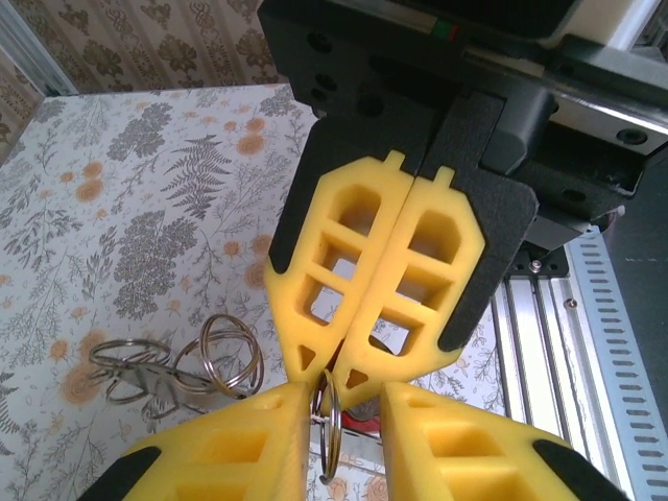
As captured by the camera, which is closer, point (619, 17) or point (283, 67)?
point (619, 17)

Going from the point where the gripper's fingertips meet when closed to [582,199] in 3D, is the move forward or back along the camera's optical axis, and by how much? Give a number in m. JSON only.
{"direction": "forward", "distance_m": 0.019}

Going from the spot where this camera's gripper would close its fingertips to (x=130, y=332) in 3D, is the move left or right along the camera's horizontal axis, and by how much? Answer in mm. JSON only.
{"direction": "left", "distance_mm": 234}

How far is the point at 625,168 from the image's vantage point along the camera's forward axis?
0.103m

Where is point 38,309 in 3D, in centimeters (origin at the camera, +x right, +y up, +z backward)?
(-36.0, -7.0, -48.4)

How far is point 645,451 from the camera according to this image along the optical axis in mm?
345

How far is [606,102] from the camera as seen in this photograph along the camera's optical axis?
8.9 centimetres

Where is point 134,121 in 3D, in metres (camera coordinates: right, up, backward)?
(-0.327, 0.208, -0.648)

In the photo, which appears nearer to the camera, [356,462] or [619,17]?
[619,17]

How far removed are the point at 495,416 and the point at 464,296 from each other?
26 mm

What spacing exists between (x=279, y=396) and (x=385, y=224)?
4.3 cm

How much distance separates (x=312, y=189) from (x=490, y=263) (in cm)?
4.3

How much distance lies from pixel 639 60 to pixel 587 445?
37.3 cm

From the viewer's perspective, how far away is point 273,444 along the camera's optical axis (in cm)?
6.5

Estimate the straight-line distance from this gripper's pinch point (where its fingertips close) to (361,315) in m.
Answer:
0.020

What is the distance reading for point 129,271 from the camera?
1.632 feet

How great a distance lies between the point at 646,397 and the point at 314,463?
0.307m

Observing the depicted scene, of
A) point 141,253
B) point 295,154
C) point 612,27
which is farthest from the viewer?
point 295,154

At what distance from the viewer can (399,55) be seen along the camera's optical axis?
89 mm

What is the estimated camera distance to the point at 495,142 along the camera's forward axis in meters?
0.085

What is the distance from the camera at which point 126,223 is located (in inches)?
21.20

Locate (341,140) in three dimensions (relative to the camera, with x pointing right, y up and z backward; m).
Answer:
(0.001, 0.025, -0.093)

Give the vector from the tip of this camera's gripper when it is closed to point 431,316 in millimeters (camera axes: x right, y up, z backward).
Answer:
(19, 20, 2)

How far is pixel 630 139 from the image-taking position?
9.4 cm

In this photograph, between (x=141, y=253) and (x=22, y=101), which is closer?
(x=141, y=253)

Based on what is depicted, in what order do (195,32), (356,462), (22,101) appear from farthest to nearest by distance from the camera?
1. (22,101)
2. (195,32)
3. (356,462)

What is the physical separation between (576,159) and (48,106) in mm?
843
